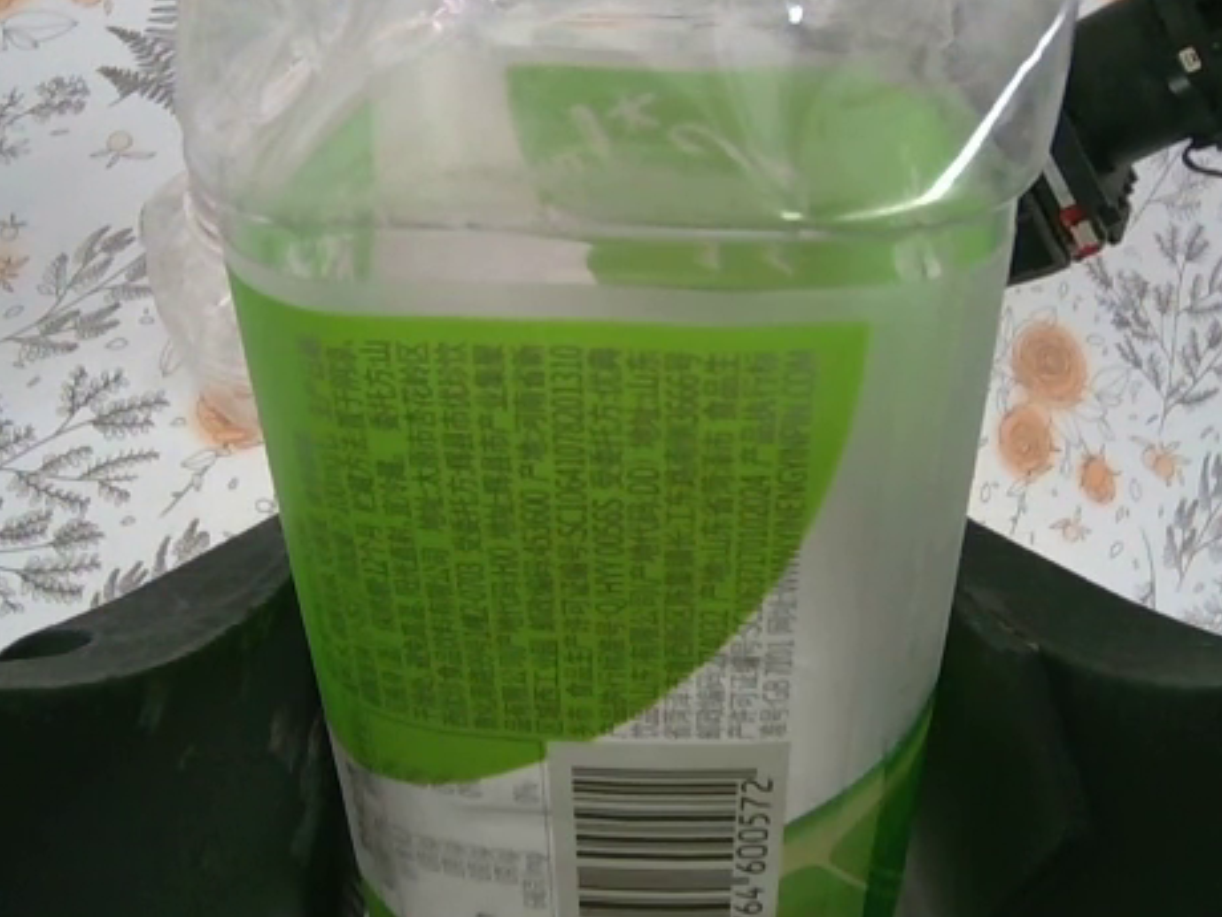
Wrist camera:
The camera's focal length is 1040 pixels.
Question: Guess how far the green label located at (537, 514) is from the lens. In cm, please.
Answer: 6.5

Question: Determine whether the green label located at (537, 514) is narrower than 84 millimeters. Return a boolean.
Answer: true

